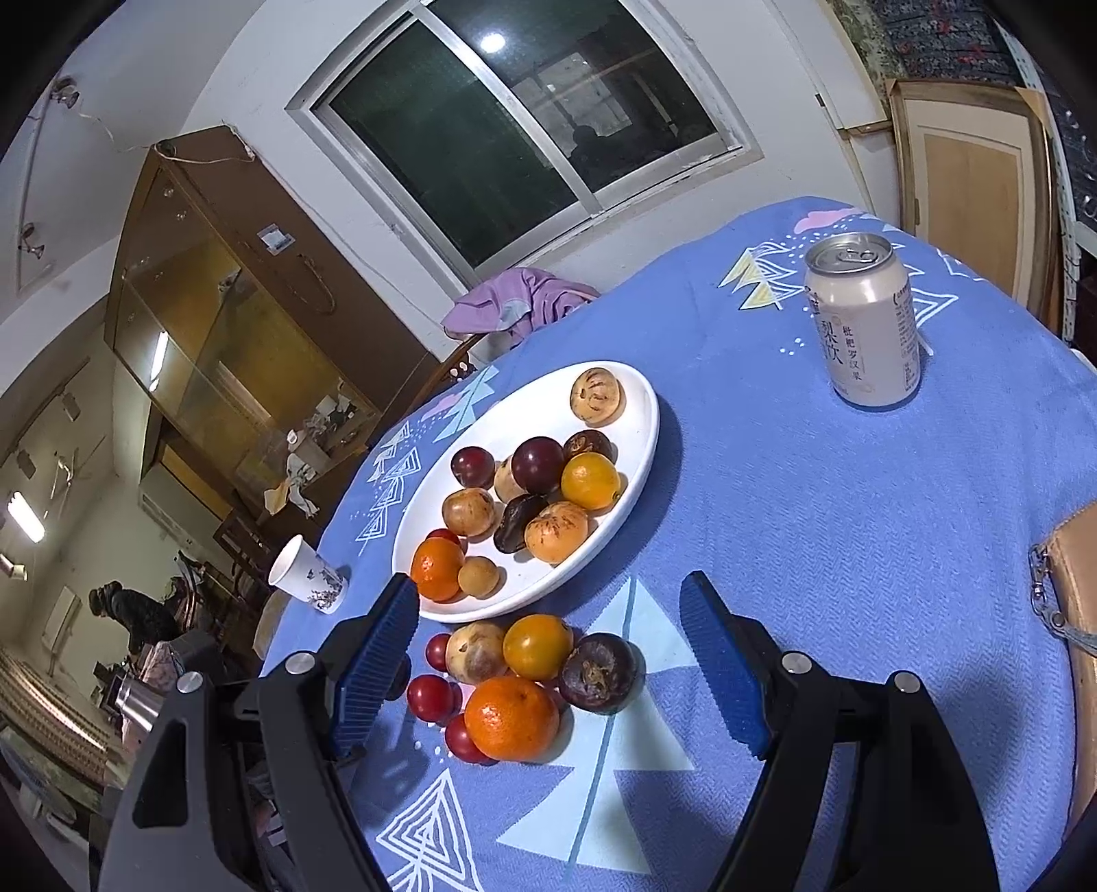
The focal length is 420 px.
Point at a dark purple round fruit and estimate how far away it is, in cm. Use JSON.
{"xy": [539, 460], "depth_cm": 28.1}
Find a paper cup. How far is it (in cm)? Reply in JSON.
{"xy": [302, 574], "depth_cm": 41.1}
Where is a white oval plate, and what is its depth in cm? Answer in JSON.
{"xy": [539, 410], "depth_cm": 41.1}
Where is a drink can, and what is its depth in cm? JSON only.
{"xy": [858, 286], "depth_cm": 15.3}
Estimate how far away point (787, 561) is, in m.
0.18
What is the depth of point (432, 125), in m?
1.09
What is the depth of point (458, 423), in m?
0.57
